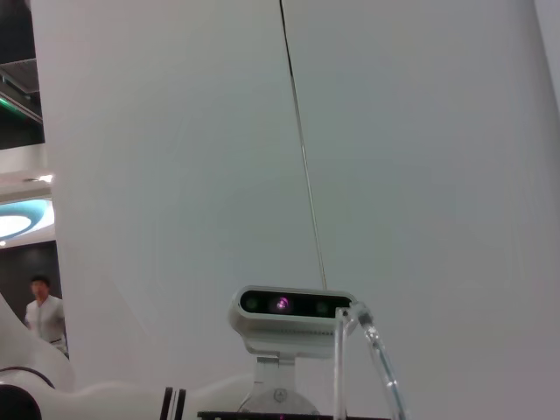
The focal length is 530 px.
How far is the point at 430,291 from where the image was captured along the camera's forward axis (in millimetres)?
732

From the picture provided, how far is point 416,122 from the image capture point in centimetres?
75.6

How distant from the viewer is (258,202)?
2.503ft

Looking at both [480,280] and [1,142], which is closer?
[480,280]

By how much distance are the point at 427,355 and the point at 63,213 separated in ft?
1.832

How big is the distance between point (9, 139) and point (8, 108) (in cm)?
26.9

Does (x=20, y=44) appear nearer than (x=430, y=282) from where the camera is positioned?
No

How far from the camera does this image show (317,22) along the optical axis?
0.780 meters

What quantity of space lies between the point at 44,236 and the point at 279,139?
4.184 metres

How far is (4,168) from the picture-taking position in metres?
4.624

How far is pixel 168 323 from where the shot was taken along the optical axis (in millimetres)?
759

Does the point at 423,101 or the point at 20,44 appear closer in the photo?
the point at 423,101

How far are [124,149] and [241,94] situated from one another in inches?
7.48

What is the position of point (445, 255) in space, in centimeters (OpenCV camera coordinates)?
(22.1, 6.0, 73.5)

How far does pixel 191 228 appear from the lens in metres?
0.768

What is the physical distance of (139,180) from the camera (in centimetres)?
78.1

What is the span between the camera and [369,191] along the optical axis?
752 millimetres

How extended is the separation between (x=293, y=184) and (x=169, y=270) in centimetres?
21.8

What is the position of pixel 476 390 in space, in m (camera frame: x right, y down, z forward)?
(0.255, 0.240, 0.717)

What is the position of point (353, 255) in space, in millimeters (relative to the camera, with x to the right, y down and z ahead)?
(96, 63, 745)

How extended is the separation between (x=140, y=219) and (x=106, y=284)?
106 mm
